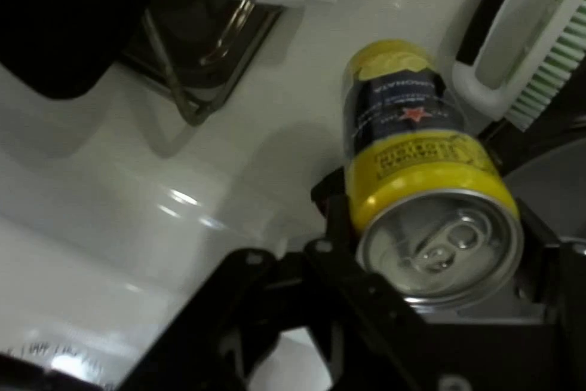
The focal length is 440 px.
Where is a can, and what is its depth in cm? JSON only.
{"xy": [433, 209], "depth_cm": 13.6}
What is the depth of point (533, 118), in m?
0.291
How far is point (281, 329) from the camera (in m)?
0.119
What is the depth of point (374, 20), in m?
0.284
